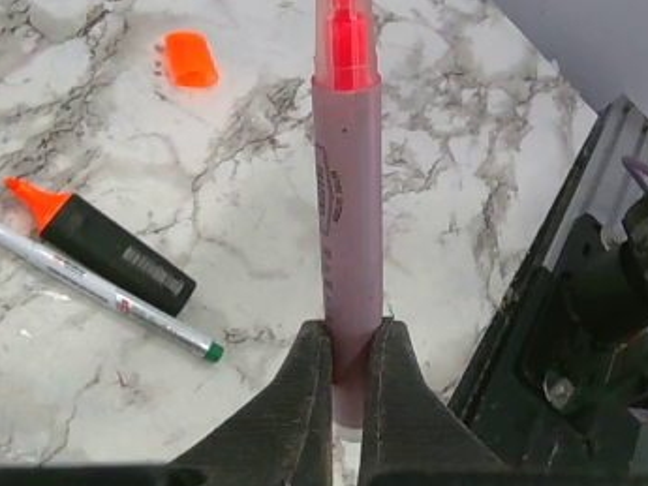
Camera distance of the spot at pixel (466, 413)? 0.449 m
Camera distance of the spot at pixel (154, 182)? 0.408 m
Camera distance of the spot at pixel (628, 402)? 0.530 m
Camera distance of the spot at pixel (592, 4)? 0.717 m
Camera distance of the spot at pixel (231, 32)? 0.496 m
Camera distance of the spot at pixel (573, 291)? 0.527 m
